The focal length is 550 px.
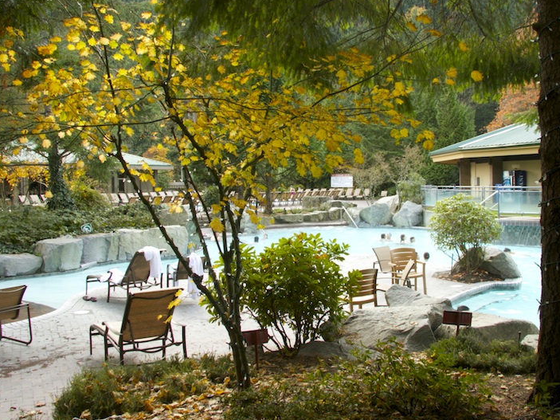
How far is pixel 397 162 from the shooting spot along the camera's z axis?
33328 millimetres

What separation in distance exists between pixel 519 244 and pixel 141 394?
15724 mm

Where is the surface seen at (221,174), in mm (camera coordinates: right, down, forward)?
(-484, -298, 4586)

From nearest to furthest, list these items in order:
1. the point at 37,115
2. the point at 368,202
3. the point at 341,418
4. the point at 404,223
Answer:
1. the point at 341,418
2. the point at 37,115
3. the point at 404,223
4. the point at 368,202

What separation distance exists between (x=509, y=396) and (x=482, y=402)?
2.78 ft

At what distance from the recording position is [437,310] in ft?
22.0

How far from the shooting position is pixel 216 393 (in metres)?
4.72

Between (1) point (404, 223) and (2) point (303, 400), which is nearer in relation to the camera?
(2) point (303, 400)

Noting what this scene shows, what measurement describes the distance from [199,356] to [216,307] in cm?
251

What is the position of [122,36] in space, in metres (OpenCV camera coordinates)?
(-1.27, -1.41, 4.51)

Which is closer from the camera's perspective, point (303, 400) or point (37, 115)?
point (303, 400)

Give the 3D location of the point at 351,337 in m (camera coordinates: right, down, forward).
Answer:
(0.78, 1.38, 5.99)

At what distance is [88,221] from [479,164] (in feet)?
63.0

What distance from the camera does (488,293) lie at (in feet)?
36.3

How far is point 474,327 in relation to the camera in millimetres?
5920

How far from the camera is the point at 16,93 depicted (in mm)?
15159

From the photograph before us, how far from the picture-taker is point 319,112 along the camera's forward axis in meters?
3.68

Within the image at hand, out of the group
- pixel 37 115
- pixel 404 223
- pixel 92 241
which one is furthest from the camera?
pixel 404 223

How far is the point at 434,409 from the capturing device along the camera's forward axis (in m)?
3.17

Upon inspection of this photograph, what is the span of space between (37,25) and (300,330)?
381 centimetres

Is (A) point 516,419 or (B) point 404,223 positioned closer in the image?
(A) point 516,419

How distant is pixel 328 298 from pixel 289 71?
2317mm

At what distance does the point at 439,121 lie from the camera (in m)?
36.0
